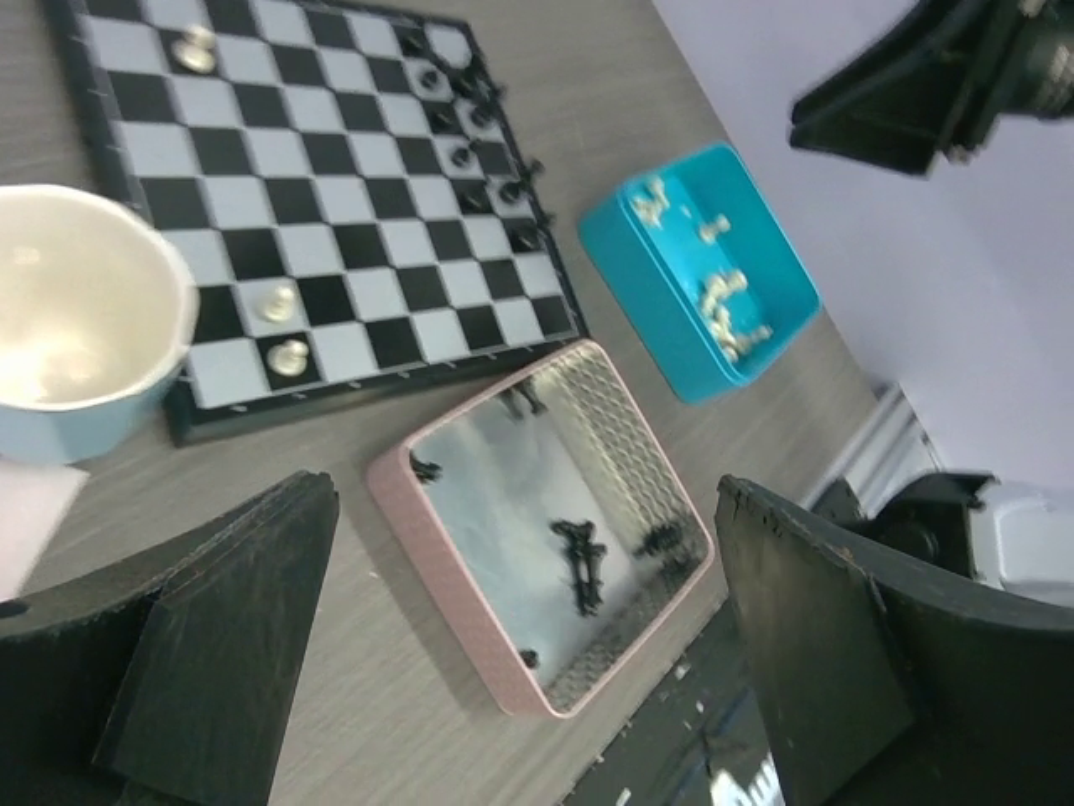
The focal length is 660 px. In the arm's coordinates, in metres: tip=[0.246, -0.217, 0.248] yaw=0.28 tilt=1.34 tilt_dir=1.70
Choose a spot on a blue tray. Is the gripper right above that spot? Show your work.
Blue tray: at (655, 267)
Going straight down, the gripper lands at: (276, 598)
Error right in the image ≈ 0.228 m
Error up in the image ≈ 0.255 m
Image right, in the arm's axes = (cos(yaw), sin(yaw)) = (cos(0.28), sin(0.28)) = (0.961, 0.276)
Image up, in the arm's axes = (-sin(yaw), cos(yaw)) = (-0.276, 0.961)
Move = error right × image right + error up × image up = 0.228 × (0.961, 0.276) + 0.255 × (-0.276, 0.961) = (0.149, 0.308) m
Goal = tip + move = (0.246, -0.217) + (0.149, 0.308) = (0.395, 0.091) m
Distance to move = √(0.149² + 0.308²) = 0.342 m
Lined up (within 0.02 m)? 0.342 ≥ 0.02, so no
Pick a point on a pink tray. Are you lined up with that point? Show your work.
Pink tray: at (583, 460)
Going straight down, the gripper lands at: (276, 598)
Error right in the image ≈ 0.194 m
Error up in the image ≈ 0.109 m
Image right, in the arm's axes = (cos(yaw), sin(yaw)) = (cos(0.28), sin(0.28)) = (0.961, 0.276)
Image up, in the arm's axes = (-sin(yaw), cos(yaw)) = (-0.276, 0.961)
Move = error right × image right + error up × image up = 0.194 × (0.961, 0.276) + 0.109 × (-0.276, 0.961) = (0.156, 0.158) m
Goal = tip + move = (0.246, -0.217) + (0.156, 0.158) = (0.402, -0.059) m
Distance to move = √(0.156² + 0.158²) = 0.222 m
Lined up (within 0.02 m)? 0.222 ≥ 0.02, so no
